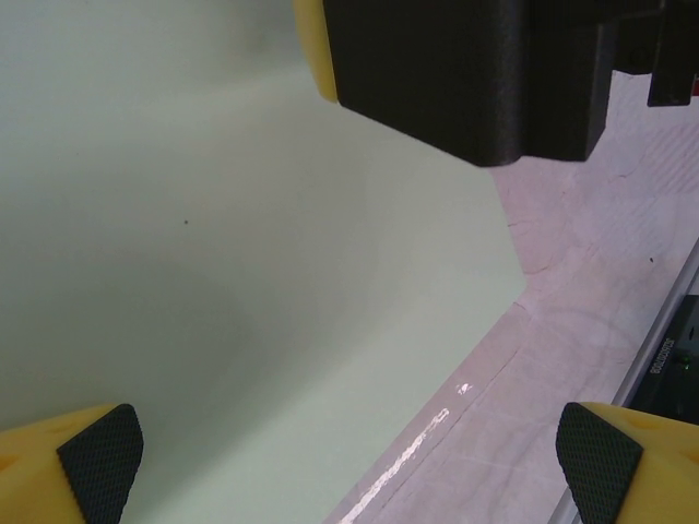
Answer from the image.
(1) Is the closest approach of the TCP's axis to the sheet at 250,284 within 2 inches? (Y/N)
Solution: Y
(2) After going 2 inches forward, am I still short of the sheet at 250,284? (Y/N)
Solution: N
